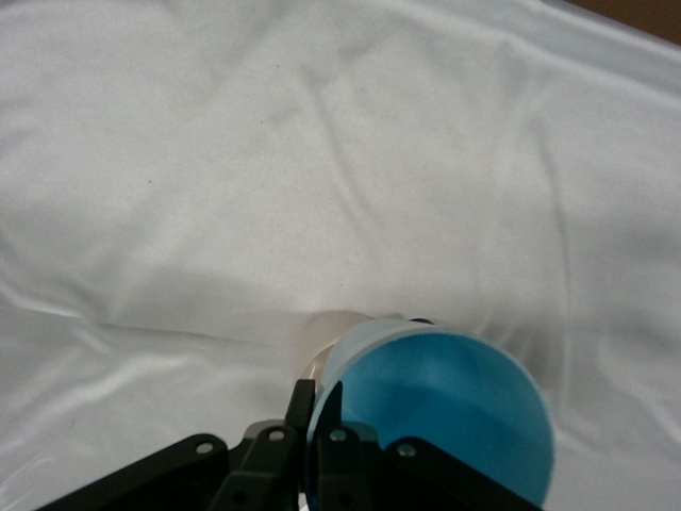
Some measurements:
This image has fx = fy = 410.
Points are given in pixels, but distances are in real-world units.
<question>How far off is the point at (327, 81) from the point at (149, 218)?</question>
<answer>Straight line: 18.5 centimetres.</answer>
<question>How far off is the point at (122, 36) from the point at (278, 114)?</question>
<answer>Straight line: 13.2 centimetres.</answer>
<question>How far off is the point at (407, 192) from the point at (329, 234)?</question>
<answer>Straight line: 7.8 centimetres.</answer>
